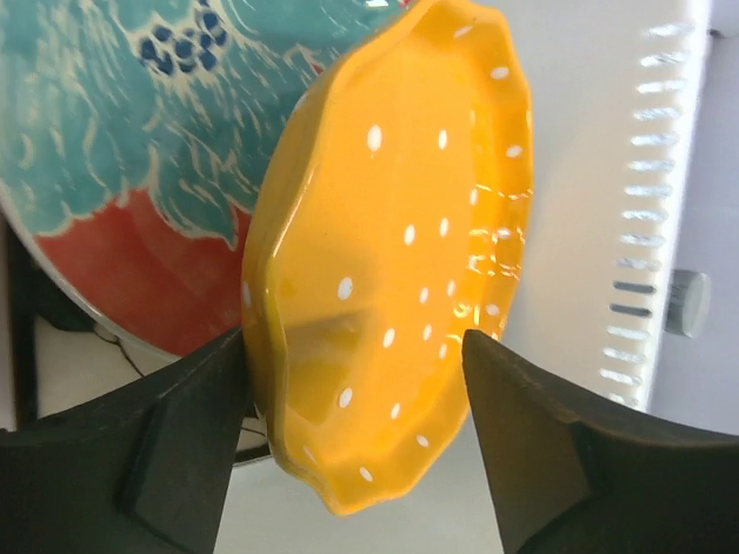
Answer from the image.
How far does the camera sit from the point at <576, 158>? 0.237 meters or so.
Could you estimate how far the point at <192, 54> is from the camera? Depth: 0.174 meters.
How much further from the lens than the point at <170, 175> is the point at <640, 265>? Something like 0.056 meters.
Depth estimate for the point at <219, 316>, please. Depth: 0.175 meters.
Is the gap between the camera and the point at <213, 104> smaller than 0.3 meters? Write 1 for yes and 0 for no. 1
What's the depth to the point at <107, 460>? Close to 0.065 meters.
